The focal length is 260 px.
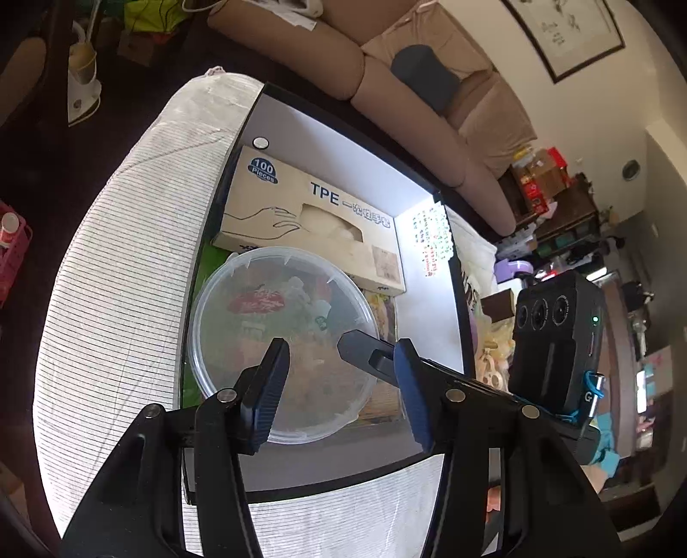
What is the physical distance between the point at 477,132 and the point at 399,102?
29.82 inches

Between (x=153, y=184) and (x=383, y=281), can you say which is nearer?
(x=153, y=184)

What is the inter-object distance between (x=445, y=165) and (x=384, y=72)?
1.602 feet

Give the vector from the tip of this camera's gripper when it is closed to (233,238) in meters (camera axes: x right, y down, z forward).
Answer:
(-0.097, -0.069, 0.094)

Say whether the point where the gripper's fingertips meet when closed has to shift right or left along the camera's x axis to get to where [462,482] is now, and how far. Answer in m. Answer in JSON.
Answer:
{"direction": "right", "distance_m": 0.029}

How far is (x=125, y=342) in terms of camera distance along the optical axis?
16.2cm

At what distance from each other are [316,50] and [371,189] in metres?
0.679

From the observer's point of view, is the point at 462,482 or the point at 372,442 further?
the point at 372,442

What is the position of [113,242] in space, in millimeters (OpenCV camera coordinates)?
(-210, -31, 176)

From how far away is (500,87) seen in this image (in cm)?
104.9

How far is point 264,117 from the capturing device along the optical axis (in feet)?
0.796

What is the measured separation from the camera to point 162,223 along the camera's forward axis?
0.213 metres

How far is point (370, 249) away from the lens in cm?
35.3

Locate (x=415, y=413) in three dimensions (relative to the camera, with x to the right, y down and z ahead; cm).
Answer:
(2.6, 4.8, 8.1)

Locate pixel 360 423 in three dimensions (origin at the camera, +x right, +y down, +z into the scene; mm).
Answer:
(22, 167, 268)

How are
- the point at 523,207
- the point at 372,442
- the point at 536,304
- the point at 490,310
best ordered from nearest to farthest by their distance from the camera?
the point at 536,304 → the point at 372,442 → the point at 490,310 → the point at 523,207

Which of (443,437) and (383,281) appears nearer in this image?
(443,437)

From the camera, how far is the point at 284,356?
0.352ft

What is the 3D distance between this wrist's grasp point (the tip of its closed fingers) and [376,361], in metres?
0.022

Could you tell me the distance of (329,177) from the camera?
33.6 cm

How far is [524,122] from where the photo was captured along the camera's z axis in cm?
119.9

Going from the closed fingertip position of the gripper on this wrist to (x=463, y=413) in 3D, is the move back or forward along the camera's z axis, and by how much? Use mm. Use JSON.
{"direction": "back", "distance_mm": 63}

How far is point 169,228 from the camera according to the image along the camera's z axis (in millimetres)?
217

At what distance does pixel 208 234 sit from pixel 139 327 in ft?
0.348

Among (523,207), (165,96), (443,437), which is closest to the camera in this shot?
(443,437)

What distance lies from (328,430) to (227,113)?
0.391 m

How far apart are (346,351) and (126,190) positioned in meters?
0.261
